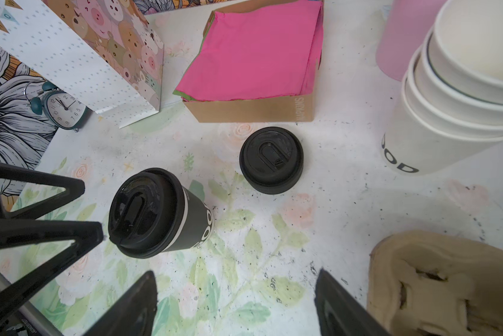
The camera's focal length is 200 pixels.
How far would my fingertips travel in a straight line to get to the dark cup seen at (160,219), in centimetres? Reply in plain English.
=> Straight-line range from the fingertips to the dark cup seen at (160,219): 12.0 centimetres.
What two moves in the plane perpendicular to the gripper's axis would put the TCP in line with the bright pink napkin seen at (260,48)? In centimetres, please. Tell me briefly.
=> Go 3.8 centimetres to the right and 10.0 centimetres up.
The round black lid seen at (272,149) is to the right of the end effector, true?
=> yes
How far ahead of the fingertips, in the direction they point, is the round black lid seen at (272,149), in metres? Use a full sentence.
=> The remaining forward travel before the fingers are even with the round black lid seen at (272,149) is 0.192 metres.
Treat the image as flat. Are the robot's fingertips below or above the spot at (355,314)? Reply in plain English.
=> The robot's fingertips appear above the spot at (355,314) in the image.
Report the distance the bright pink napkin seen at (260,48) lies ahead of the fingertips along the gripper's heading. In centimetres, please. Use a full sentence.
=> The remaining forward travel before the fingers are even with the bright pink napkin seen at (260,48) is 32.3 centimetres.
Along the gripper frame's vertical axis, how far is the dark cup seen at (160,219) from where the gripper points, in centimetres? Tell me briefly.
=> Go 4.1 centimetres down.
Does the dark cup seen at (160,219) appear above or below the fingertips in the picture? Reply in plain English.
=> In the picture, the dark cup seen at (160,219) is above the fingertips.
